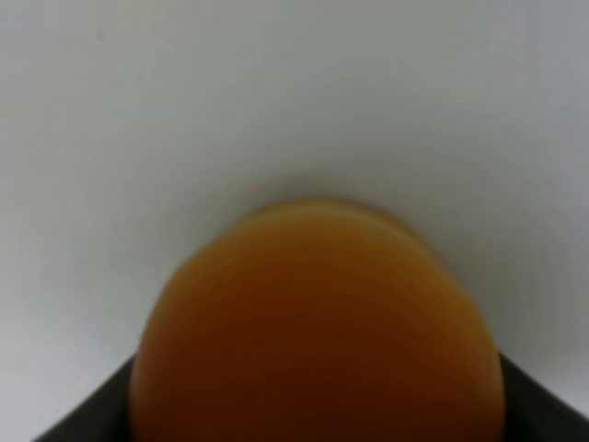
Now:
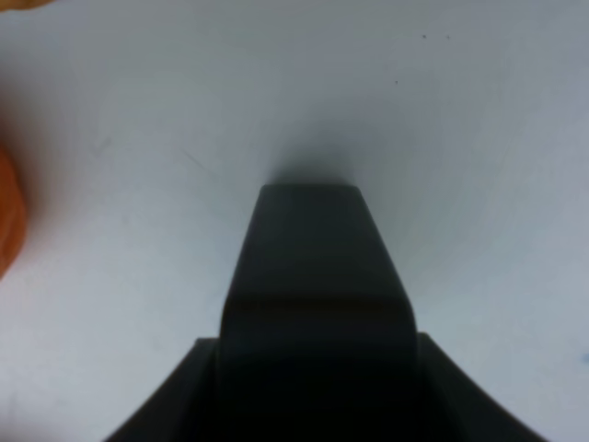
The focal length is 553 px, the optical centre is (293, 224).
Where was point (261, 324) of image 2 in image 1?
moved
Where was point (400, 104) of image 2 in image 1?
out of view
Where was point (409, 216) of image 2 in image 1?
out of view
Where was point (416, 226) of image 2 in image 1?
out of view
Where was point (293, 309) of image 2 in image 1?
moved
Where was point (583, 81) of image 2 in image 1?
out of view
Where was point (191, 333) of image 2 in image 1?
out of view
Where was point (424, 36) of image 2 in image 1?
out of view
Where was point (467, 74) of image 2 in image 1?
out of view
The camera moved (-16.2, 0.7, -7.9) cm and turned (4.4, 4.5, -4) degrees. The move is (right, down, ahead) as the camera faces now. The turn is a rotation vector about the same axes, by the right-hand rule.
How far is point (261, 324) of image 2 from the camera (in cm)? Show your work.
Same point in image 1: it moved, so can't triangulate
Depth by eye: about 9.4 cm
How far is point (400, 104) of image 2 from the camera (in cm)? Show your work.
Same point in image 1: out of view, so can't triangulate
Depth by eye: about 18.8 cm
